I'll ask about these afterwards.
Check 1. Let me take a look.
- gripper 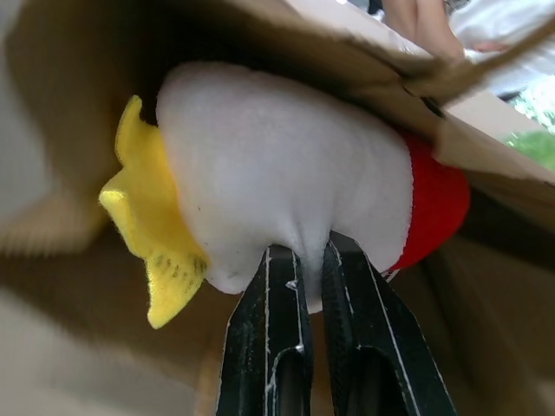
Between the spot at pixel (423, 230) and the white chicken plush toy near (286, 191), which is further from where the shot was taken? The spot at pixel (423, 230)
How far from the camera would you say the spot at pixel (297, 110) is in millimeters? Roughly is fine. 88 mm
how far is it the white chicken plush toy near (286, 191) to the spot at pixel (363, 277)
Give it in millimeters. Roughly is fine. 27 mm
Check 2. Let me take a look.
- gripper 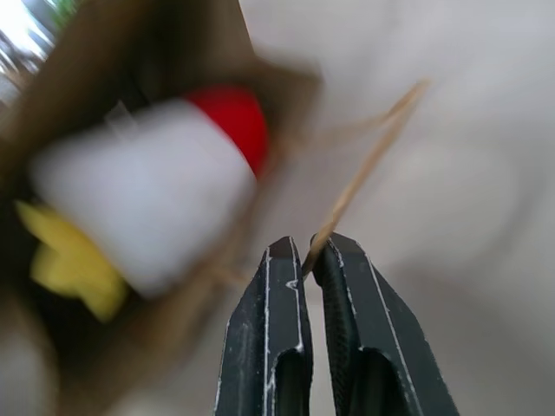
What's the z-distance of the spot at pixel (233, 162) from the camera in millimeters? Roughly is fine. 134 mm
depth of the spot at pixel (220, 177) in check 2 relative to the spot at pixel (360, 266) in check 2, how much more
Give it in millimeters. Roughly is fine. 60 mm
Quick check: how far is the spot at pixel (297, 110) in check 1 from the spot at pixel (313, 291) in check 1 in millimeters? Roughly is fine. 47 mm
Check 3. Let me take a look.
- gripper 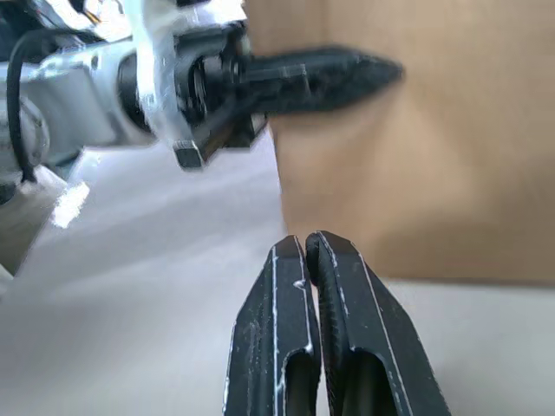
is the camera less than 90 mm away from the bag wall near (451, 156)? No
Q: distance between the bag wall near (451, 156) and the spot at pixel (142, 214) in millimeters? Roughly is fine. 226 mm
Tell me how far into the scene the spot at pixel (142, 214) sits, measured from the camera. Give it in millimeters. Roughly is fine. 273 mm
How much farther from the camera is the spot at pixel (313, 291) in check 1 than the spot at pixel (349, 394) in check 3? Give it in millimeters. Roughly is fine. 26 mm
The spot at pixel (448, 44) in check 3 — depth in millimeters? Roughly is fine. 116 mm
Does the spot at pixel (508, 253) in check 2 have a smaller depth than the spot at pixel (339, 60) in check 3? Yes
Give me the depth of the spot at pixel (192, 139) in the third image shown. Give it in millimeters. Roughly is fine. 152 mm
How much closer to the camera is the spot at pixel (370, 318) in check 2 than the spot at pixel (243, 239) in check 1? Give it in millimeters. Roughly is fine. 23 mm
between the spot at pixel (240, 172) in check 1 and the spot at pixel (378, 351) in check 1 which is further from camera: The spot at pixel (240, 172) in check 1
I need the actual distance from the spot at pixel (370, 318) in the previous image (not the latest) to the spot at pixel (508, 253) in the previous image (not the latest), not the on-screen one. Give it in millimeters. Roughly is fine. 64 mm
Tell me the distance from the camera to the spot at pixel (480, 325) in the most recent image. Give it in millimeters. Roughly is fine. 130 mm
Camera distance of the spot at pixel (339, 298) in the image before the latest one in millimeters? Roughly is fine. 69 mm
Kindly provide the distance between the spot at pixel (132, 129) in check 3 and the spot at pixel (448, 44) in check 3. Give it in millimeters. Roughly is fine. 154 mm
